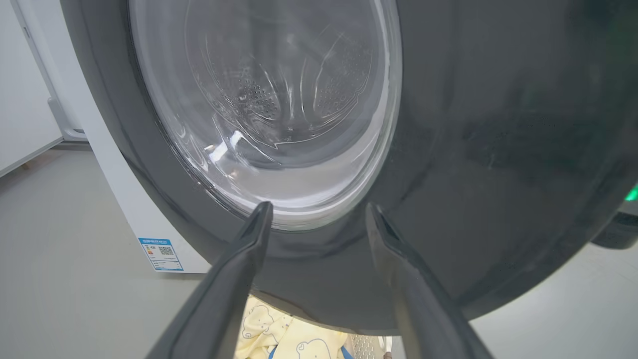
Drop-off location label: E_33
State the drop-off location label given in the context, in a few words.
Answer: E_33
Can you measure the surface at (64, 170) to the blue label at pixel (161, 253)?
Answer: 30.5 in.
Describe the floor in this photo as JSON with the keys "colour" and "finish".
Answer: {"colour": "light grey", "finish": "smooth"}
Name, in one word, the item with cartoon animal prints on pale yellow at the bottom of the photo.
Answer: Fabric
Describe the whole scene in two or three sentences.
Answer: A front-loading washing machine with a round glass door ringed in dark grey fills most of the view, and two dark gripper fingers reach in from the bottom. The machine's white body carries a blue and white sticker near its lower corner. Below the door, some pale yellow fabric with cartoon animal prints is partly visible.
